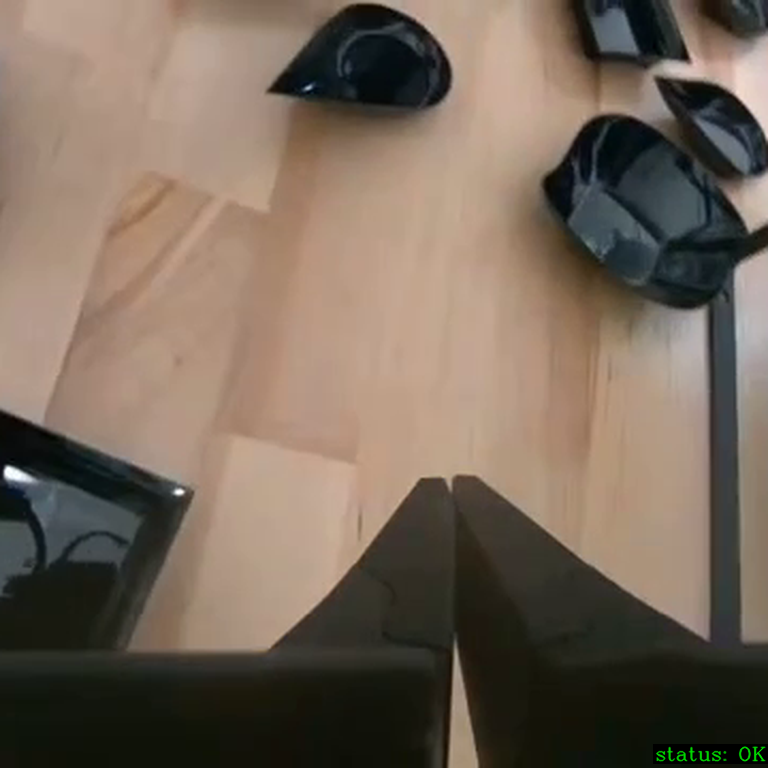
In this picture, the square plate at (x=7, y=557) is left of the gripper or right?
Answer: left
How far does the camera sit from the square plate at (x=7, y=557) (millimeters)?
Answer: 175mm
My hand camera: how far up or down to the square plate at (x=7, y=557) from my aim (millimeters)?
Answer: down 45mm
